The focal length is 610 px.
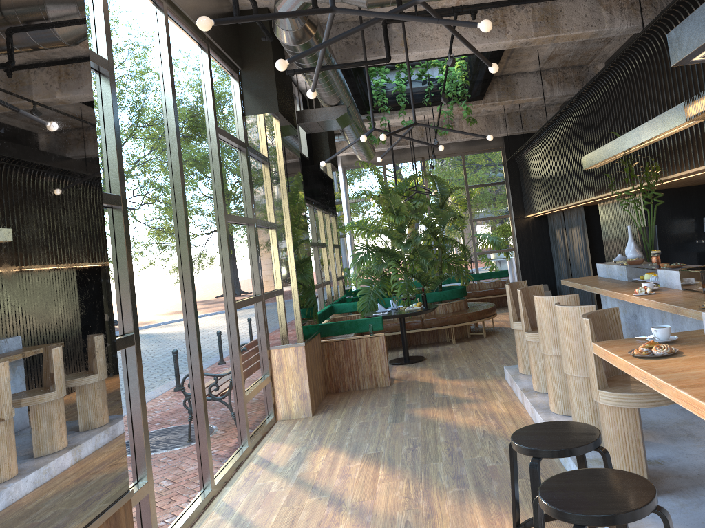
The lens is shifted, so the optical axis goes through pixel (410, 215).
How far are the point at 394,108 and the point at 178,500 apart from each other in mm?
7529

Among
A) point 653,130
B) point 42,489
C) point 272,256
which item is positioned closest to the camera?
point 42,489

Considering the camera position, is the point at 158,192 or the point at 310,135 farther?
the point at 310,135

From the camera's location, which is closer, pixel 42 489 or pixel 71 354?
pixel 42 489

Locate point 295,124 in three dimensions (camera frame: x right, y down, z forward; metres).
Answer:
(-1.43, -1.11, 7.52)

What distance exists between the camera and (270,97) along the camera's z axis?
6629 mm

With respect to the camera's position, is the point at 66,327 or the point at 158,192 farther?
the point at 158,192

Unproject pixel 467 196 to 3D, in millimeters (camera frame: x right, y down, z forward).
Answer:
(1376, -457, 14757)

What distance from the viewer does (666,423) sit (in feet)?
14.7

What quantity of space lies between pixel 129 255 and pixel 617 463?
10.0 feet

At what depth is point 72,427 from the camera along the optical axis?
221 centimetres

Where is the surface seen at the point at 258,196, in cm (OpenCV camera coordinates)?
(-164, -20, 657)

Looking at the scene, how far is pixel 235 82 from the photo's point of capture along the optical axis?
6.57 m

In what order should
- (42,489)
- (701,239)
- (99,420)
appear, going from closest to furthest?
(42,489), (99,420), (701,239)

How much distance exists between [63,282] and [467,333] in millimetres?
8815

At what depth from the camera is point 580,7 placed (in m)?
7.38

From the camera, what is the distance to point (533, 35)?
7.37 metres

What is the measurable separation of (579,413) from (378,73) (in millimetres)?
6900

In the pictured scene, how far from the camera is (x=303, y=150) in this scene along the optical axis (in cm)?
999

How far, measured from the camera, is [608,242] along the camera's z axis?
1013 centimetres

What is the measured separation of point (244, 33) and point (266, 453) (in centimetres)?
432

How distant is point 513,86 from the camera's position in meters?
10.7

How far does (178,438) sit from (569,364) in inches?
106
